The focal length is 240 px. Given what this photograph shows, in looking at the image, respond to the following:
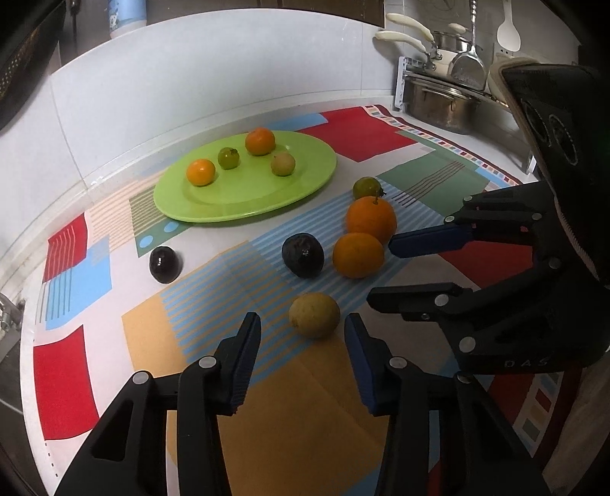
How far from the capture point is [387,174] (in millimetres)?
258

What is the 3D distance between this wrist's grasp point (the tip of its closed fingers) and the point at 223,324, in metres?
0.051

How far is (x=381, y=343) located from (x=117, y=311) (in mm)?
192

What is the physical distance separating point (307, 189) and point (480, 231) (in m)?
0.145

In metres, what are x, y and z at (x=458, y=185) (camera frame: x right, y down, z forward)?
(0.207, -0.098, 0.250)

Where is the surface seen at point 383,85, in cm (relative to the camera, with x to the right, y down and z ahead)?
(21.1, -45.2, 46.0)

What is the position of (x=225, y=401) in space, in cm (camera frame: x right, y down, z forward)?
(-2.4, 4.5, 6.1)

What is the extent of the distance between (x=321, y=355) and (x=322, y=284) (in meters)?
0.050

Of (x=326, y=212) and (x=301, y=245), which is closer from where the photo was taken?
(x=301, y=245)

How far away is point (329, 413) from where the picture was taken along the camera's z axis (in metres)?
0.103

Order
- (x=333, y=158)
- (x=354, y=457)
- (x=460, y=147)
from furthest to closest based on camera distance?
(x=460, y=147) → (x=333, y=158) → (x=354, y=457)

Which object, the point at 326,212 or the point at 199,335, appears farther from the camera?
the point at 326,212

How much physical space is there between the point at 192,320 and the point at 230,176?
18.2 centimetres

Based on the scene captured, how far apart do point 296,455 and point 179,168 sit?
318 mm

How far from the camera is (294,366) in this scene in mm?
122

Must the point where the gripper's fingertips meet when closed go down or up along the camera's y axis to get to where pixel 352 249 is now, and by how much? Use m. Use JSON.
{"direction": "up", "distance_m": 0.041}

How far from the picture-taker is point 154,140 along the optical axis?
0.865 ft

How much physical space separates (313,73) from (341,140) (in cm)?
17.6

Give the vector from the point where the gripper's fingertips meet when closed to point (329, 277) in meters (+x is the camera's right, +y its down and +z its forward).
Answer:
(0.019, -0.022, 0.031)

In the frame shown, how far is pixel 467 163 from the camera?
30.2 cm

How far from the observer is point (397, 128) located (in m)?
0.394

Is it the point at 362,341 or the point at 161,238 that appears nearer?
the point at 362,341

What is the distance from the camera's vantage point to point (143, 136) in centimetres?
24.7

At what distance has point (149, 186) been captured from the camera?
260 mm

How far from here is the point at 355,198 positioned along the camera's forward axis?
212 millimetres

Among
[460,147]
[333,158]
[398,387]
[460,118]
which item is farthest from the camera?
[460,118]

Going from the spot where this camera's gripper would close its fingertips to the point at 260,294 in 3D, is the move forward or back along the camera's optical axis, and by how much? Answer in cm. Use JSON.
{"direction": "forward", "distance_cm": 2.4}
